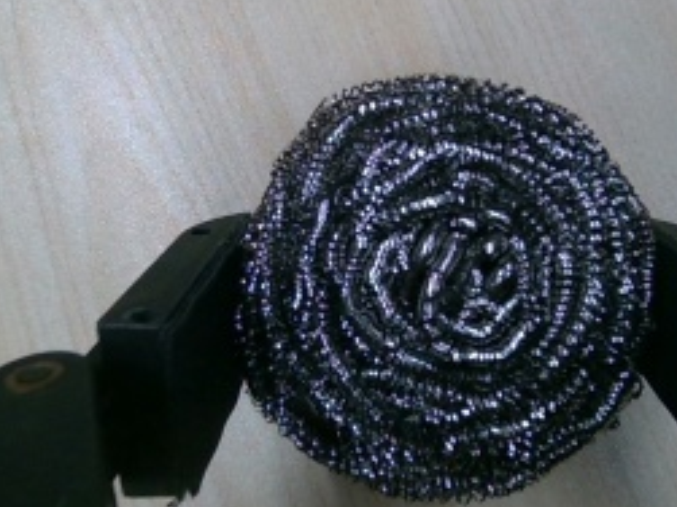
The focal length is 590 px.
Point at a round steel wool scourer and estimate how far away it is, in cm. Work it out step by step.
Pixel: (443, 319)
Edge pixels: (426, 496), (467, 80)
Size in the image = √((467 - 426)² + (496 - 80)²) = 418 px
Actual size ≈ 5.4 cm
Distance = focal length · actual size / size in the image = 590 · 5.4 / 418 = 7.6 cm
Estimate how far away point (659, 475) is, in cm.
11.0
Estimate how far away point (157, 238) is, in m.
0.113
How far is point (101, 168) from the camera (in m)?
0.114
